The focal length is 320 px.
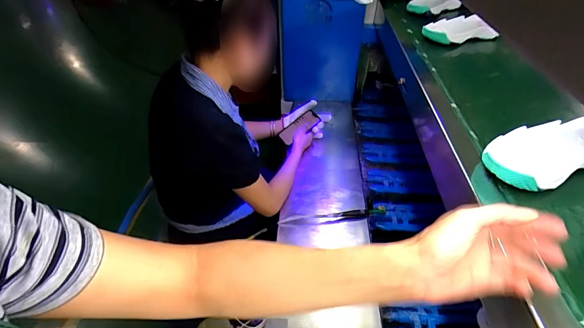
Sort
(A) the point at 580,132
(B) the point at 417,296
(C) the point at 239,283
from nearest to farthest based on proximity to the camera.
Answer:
1. (B) the point at 417,296
2. (C) the point at 239,283
3. (A) the point at 580,132

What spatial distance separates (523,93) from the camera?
0.550m

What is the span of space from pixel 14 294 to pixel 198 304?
15.9cm

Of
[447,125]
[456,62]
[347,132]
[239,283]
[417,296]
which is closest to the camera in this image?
[417,296]

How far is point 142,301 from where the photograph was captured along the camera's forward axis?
30.8 centimetres

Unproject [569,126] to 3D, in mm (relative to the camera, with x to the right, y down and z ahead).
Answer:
(412, -55, 451)

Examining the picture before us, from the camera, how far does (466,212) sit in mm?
271

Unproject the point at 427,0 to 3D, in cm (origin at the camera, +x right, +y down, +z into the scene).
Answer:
(41.6, -50.1, 95.1)

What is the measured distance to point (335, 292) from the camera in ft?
0.994

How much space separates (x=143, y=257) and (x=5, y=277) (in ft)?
0.313

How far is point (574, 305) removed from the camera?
0.288m

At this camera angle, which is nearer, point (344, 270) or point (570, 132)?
point (344, 270)

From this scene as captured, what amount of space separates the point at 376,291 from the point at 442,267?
6.2 cm

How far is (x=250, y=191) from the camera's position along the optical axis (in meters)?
0.771

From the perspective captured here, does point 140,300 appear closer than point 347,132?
Yes

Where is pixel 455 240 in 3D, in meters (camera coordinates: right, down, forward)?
(0.139, 0.065, 0.265)

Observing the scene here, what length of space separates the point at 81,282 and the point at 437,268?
27.8 cm

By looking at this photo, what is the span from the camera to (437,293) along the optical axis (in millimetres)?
276

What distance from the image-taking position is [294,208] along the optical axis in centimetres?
89.7

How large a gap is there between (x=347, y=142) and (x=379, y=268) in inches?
48.46

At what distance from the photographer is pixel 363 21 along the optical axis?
3.420 ft

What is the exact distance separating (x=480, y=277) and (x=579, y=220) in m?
0.184
